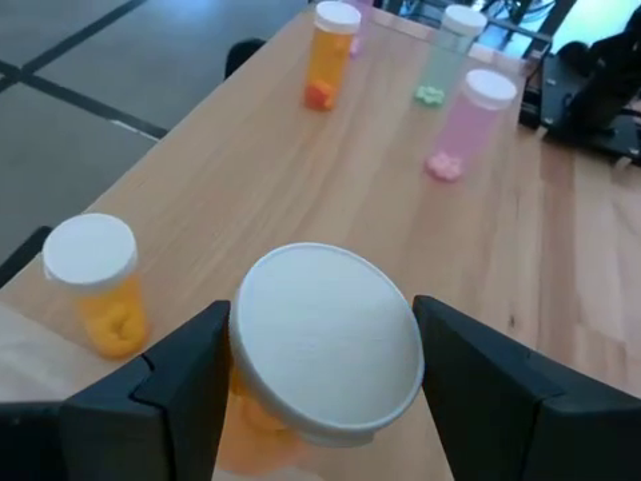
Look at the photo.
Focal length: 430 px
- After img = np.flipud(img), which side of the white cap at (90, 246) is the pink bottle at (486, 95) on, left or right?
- right
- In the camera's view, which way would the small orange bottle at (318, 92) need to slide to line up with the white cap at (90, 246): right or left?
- left
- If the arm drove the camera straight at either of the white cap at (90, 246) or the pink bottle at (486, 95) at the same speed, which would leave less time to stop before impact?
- the white cap
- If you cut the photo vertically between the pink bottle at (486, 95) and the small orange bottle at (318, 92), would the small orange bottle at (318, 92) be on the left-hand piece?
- yes
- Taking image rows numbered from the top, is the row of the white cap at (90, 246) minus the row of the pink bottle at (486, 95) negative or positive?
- positive
